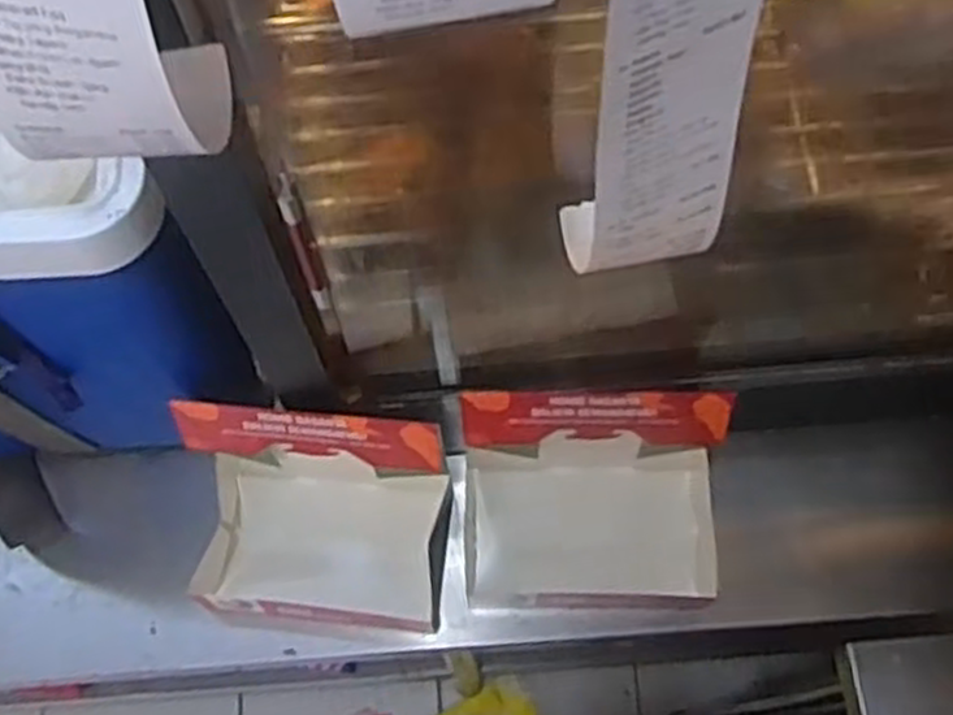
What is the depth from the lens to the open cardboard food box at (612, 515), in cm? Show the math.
Opposite edges: (459, 425), (730, 425)
Physical span across the view: about 19.3 cm
Apparent span = 730 - 459 = 271 px
Focal length: about 1010 px
Depth = focal length * physical span / apparent span = 1010 * 19.3 / 271 = 71.9 cm
